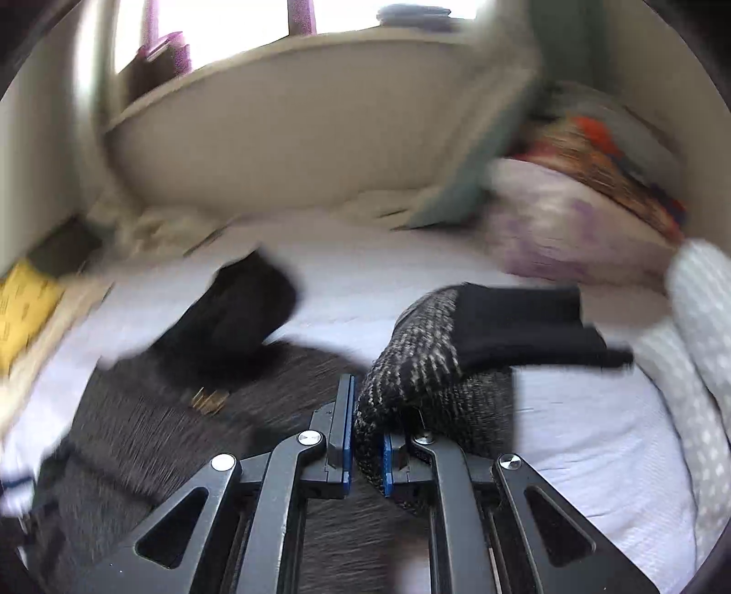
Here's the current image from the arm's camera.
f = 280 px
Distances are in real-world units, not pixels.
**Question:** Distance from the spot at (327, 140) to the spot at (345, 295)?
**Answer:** 46.8 centimetres

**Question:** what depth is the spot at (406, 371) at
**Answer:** 7.7 centimetres

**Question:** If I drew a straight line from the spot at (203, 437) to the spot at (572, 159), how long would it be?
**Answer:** 65.2 centimetres

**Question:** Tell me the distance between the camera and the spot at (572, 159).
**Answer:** 31.1 centimetres

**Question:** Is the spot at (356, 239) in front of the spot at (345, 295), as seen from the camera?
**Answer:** nope

